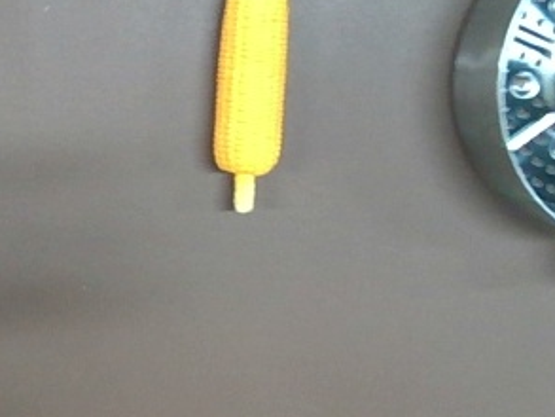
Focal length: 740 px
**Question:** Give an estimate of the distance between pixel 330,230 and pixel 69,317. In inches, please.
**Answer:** Around 8.6 inches

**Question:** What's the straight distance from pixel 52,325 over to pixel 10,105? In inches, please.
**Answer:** Around 6.9 inches

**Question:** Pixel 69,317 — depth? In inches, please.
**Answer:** Around 22.3 inches

